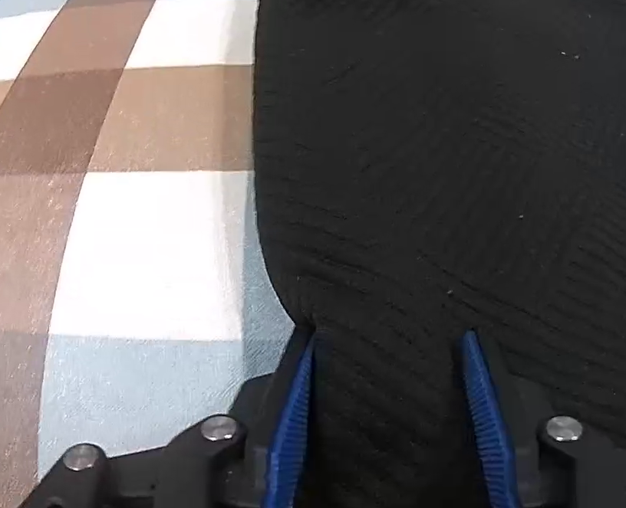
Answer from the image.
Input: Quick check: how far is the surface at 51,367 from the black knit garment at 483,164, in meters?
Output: 0.177 meters
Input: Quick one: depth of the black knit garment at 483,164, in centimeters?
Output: 17.4 centimeters
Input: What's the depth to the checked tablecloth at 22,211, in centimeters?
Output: 18.0 centimeters
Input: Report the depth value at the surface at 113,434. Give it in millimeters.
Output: 140 millimeters
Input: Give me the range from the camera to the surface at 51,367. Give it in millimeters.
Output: 149 millimeters
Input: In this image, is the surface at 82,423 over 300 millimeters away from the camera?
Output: no
